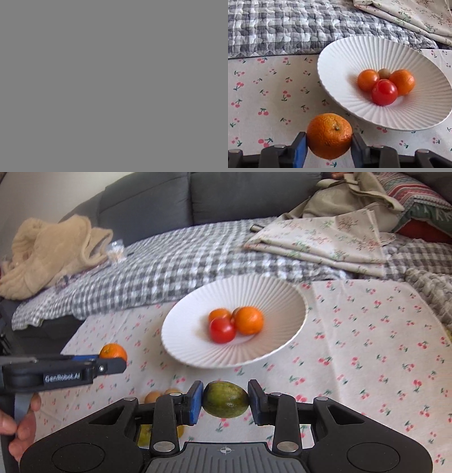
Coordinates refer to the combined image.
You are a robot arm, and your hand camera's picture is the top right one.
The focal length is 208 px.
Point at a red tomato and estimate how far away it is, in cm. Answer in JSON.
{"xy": [384, 92], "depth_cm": 28.3}
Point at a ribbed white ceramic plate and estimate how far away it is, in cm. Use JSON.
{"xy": [424, 112], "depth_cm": 26.9}
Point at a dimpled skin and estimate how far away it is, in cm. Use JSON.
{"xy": [329, 136], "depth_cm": 14.0}
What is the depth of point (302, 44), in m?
0.367
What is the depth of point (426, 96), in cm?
30.5
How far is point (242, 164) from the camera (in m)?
0.086
